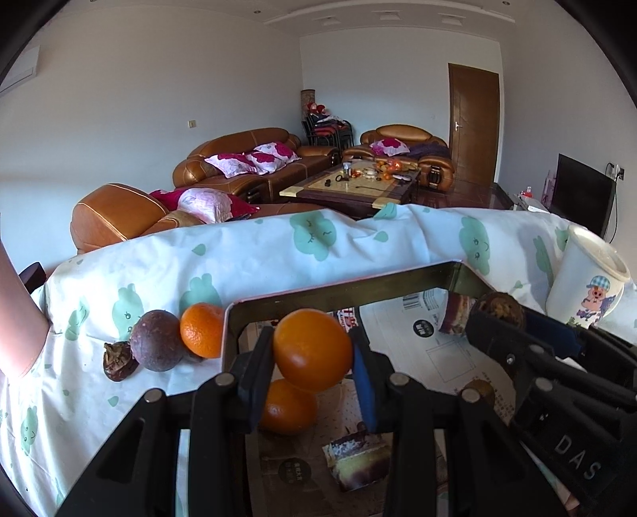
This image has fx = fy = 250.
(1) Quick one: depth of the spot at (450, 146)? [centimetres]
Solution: 319 centimetres
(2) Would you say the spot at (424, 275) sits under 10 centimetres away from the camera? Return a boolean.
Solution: False
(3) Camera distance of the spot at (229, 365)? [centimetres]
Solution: 14 centimetres
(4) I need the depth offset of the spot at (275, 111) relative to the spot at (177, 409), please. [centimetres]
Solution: 312 centimetres
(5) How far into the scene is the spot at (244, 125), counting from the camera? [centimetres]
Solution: 277 centimetres
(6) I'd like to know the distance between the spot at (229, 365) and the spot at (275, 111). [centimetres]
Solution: 401 centimetres
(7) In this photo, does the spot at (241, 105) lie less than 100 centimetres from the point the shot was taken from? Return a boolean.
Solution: False
